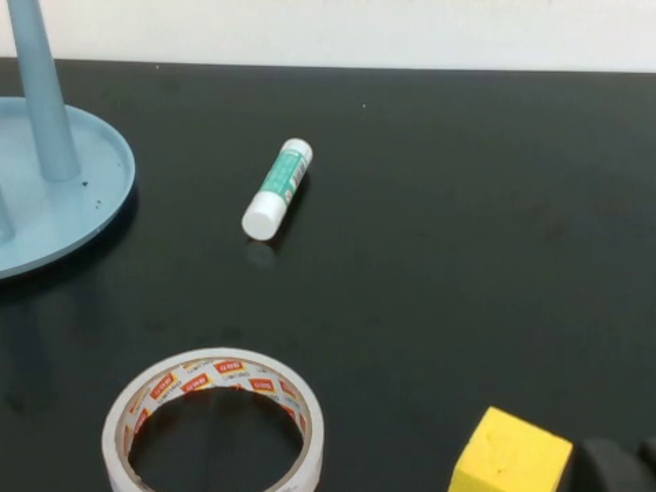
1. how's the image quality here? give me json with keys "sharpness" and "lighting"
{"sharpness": "a bit soft", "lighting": "indoor, dark surface with faint reflections"}
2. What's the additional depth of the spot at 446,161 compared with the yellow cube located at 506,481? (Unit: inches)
9.1 in
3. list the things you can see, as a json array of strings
["light blue round stand with upright posts", "white and green glue-stick-like tube", "roll of tape", "yellow block", "black tabletop", "dark object at the lower right edge"]
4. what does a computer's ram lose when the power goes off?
the data stored in it
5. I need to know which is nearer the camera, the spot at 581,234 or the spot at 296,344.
the spot at 296,344
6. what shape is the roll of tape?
a round ring
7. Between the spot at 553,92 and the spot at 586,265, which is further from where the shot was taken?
the spot at 553,92
